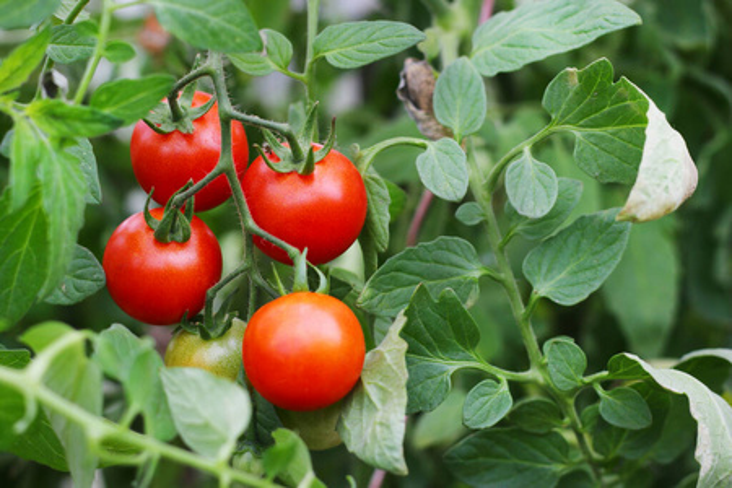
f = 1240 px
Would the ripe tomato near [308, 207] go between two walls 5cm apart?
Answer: yes
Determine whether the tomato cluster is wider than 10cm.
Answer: no
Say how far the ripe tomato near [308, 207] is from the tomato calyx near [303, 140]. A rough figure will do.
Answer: 2cm
